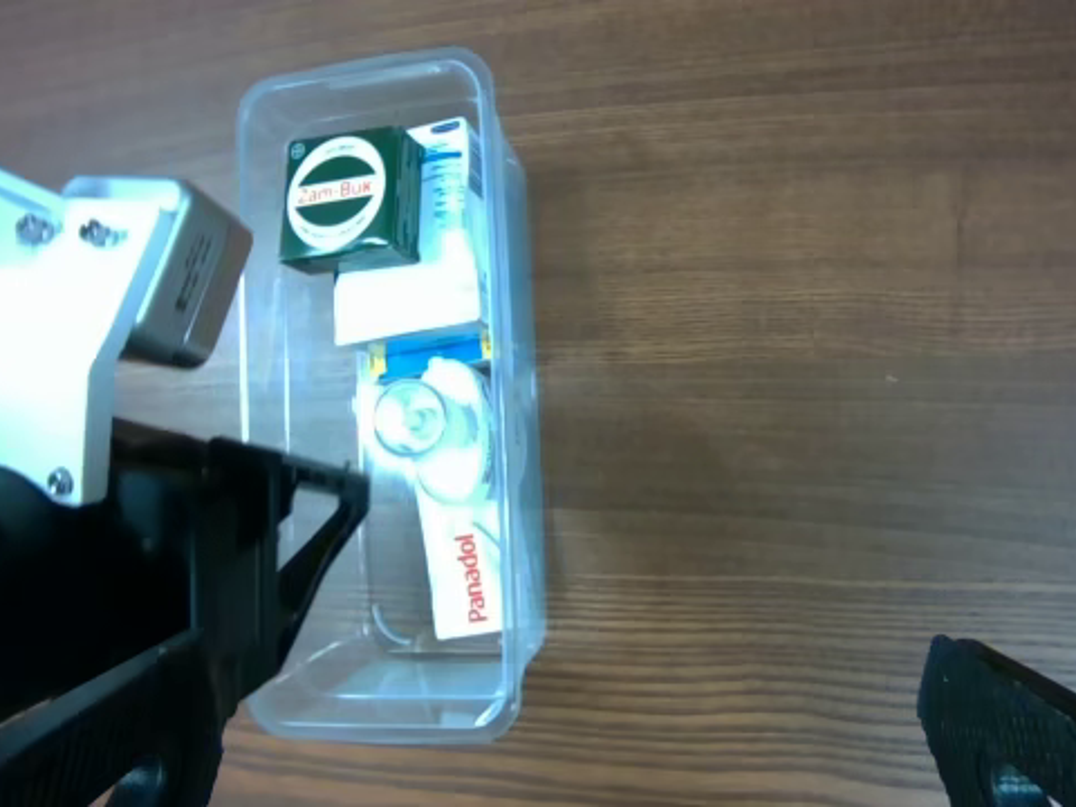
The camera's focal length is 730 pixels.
In normalised coordinates running from -1 at the right edge to +1 at the left edge, is the green Zam-Buk box near (353, 178)'s horizontal coordinate positive or negative?
A: positive
B: negative
Answer: A
Which side, right or left, should the arm veer to avoid clipping the green Zam-Buk box near (353, 178)?
A: left
B: right
Answer: B
